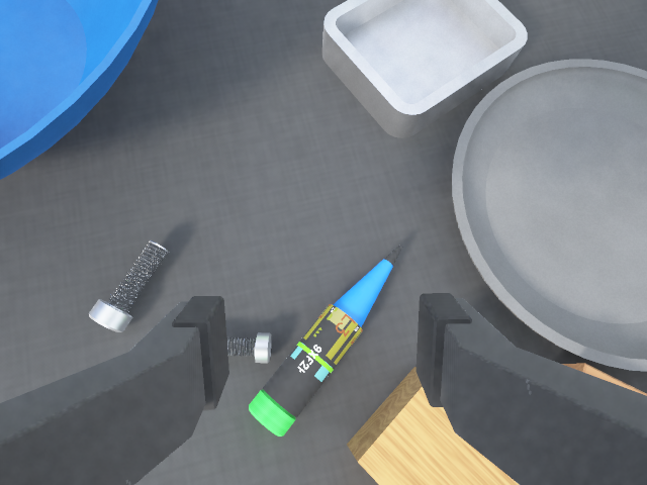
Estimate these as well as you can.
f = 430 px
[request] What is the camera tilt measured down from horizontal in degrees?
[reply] 73°
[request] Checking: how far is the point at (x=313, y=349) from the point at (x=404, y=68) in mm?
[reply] 152 mm
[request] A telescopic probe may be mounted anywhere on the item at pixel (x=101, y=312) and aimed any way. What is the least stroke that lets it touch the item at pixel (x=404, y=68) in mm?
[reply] 121 mm
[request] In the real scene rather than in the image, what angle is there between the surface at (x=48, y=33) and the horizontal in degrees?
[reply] 0°
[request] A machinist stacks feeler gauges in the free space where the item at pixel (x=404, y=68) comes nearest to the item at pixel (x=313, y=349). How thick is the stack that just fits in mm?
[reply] 60 mm
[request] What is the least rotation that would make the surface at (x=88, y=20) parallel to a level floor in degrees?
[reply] 42°
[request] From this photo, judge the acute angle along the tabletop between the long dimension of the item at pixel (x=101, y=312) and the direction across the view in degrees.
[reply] 61°
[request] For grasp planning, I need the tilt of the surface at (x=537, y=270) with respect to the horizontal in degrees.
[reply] 0°
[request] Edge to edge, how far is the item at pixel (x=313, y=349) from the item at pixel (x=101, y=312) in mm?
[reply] 61 mm
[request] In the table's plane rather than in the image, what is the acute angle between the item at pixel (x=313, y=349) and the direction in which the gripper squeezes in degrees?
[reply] 51°
